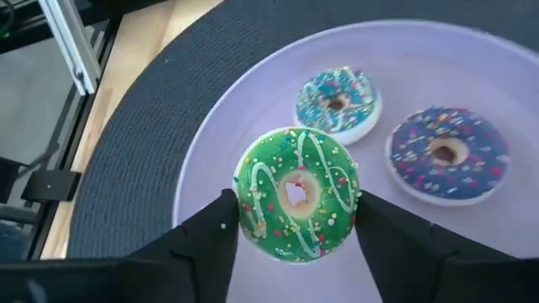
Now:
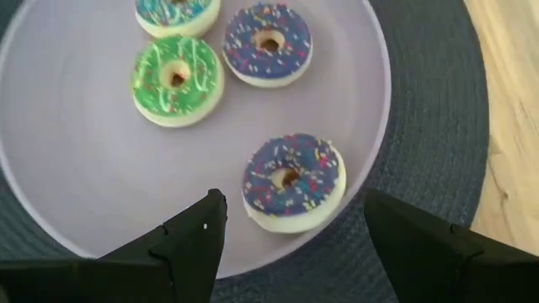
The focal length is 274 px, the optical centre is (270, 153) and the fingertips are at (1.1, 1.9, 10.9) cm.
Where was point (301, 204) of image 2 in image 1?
out of view
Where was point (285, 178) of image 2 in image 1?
out of view
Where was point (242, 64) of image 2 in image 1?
[415, 180]
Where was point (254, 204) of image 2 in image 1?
out of view
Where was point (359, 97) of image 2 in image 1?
out of view
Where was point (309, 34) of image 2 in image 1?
[505, 146]
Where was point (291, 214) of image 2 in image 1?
out of view
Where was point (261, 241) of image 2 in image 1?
out of view
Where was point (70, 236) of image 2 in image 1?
out of view
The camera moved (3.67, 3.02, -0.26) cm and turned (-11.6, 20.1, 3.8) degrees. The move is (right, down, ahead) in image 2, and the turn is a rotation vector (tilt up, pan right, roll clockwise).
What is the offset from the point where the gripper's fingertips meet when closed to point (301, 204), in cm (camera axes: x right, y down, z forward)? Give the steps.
Match in image 1: out of view, so can't triangulate
Estimated depth: about 12.5 cm
Right of the camera = (x - centre x) * depth / focal length = (301 - 270) * 12.5 / 274 = 1.4 cm
Down from the camera = (y - centre y) * depth / focal length = (204 - 153) * 12.5 / 274 = 2.3 cm
Offset = (right, down, depth) - fingertips = (1.4, 2.3, 12.5) - (1.1, 1.9, 10.9) = (0.3, 0.4, 1.6) cm
Between the fingers? maybe
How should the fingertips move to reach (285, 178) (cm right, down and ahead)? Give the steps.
Match in image 1: out of view, so can't triangulate
Estimated depth: about 13.2 cm
Right of the camera = (x - centre x) * depth / focal length = (285 - 270) * 13.2 / 274 = 0.7 cm
Down from the camera = (y - centre y) * depth / focal length = (178 - 153) * 13.2 / 274 = 1.2 cm
Offset = (right, down, depth) - fingertips = (0.7, 1.2, 13.2) - (1.1, 1.9, 10.9) = (-0.4, -0.7, 2.3) cm
Between the fingers? no
